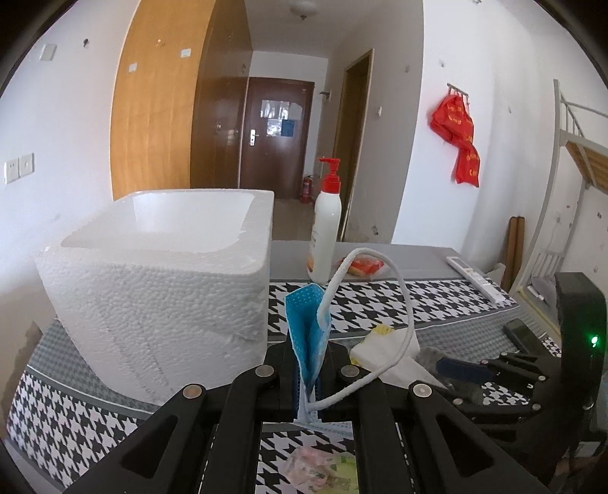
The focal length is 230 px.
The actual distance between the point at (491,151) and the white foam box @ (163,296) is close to 2042 millimetres.
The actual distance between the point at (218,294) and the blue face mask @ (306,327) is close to 44 millimetres.
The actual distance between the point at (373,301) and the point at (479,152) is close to 1669 millimetres.
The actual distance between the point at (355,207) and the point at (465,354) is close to 1915 millimetres.
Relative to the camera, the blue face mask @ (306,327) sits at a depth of 94 millimetres.
